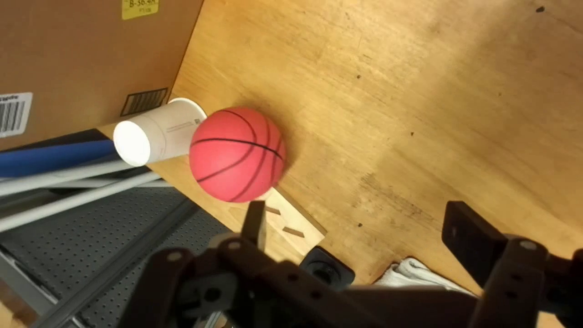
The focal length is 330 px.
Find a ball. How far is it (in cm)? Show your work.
Pixel: (237, 146)
Edges: (207, 118), (266, 191)
Span in the image = √((266 − 207)² + (191 − 118)²) = 94 px
Actual span ≈ 10.9 cm
Depth = focal length × actual span / span in the image = 330 × 10.9 / 94 = 38.3 cm
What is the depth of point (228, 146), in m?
0.362
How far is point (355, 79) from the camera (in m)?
0.397
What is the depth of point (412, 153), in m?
0.399
